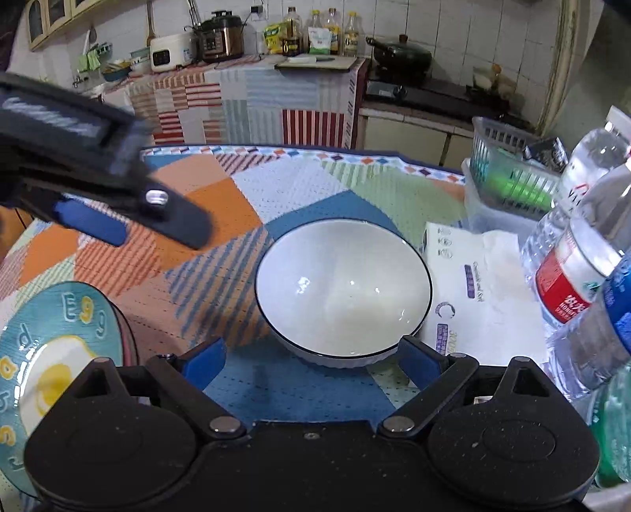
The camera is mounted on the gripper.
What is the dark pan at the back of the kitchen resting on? The dark pan is resting on the black stove.
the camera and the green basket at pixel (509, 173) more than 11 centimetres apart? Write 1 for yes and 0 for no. 1
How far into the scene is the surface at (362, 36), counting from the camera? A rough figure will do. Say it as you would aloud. One hundred three centimetres
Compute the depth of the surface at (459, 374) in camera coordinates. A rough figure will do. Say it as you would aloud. Eight centimetres
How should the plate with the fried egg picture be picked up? Grip it gently but firmly by the rim and keep it steady, as it could break if dropped.
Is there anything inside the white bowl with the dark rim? No, it's empty.
